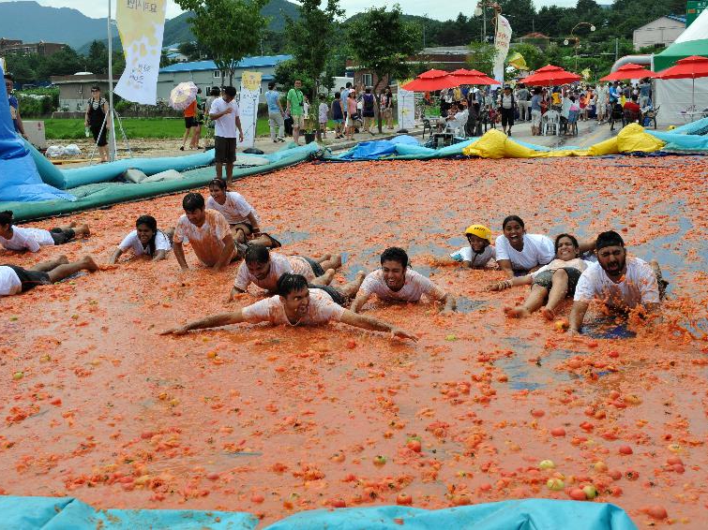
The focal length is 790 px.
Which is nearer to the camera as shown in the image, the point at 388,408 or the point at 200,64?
the point at 388,408

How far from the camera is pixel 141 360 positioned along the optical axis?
6780 mm

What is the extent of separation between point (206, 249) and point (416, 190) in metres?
6.13

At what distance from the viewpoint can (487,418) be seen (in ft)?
17.4

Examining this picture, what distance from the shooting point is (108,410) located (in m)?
5.75

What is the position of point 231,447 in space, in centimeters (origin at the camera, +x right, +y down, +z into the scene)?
(-78, 116, 504)

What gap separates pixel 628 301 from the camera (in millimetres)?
7076

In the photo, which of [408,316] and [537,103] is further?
[537,103]

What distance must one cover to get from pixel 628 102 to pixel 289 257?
24557mm

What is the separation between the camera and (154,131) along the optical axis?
36.2 m

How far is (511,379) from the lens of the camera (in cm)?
600

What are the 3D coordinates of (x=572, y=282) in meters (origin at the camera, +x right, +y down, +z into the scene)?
(2.14, 0.17, 7.79)

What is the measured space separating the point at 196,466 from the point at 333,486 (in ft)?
2.91

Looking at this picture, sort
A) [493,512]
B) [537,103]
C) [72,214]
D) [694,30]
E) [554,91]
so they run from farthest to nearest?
[554,91], [537,103], [694,30], [72,214], [493,512]

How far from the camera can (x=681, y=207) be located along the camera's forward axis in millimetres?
11973

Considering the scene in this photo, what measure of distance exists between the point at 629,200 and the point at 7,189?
10909 millimetres

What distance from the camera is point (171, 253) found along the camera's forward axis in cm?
1083

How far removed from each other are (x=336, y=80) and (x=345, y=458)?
54067 millimetres

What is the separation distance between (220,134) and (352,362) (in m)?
10.2

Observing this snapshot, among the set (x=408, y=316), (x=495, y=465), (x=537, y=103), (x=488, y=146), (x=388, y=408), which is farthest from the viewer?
(x=537, y=103)

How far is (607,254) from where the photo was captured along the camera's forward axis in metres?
6.85

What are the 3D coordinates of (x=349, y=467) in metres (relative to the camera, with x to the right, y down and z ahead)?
(-0.03, 1.20, 4.70)

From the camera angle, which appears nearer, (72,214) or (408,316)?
(408,316)
